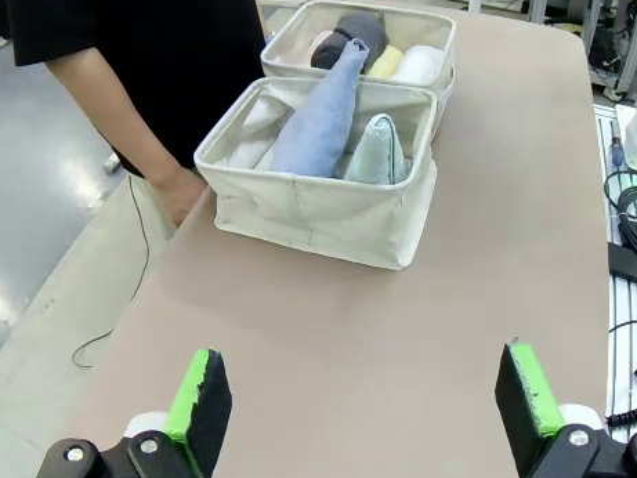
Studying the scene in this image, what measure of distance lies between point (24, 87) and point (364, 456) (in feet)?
11.011

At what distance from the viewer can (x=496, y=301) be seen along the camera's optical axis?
1.920 feet

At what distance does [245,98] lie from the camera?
2.329 feet

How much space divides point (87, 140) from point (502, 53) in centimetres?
212.8

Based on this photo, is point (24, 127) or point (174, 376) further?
point (24, 127)

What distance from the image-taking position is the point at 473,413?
49.8 centimetres

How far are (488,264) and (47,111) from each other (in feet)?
9.244

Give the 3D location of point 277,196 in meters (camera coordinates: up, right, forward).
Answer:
(0.050, -0.050, 0.600)

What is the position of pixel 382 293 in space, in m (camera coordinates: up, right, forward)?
(-0.067, 0.077, 0.608)

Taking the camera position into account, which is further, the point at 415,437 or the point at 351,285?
the point at 351,285

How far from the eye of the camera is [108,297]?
1.727 m

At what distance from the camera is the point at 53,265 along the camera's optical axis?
6.068 feet

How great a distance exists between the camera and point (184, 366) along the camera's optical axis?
55.8 centimetres

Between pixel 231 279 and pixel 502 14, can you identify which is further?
pixel 502 14

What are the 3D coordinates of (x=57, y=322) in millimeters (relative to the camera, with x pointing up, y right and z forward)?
(-311, -966, 1664)

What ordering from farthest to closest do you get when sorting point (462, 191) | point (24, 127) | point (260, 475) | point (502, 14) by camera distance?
point (502, 14) > point (24, 127) > point (462, 191) > point (260, 475)

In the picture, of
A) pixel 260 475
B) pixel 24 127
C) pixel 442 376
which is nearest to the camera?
pixel 260 475

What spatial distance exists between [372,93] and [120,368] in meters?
0.495

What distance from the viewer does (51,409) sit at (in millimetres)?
1440

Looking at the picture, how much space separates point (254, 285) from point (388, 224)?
0.186 m

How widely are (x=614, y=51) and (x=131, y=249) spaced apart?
2554mm

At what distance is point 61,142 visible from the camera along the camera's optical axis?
7.844 ft

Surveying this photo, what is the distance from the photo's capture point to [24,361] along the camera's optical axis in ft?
5.131
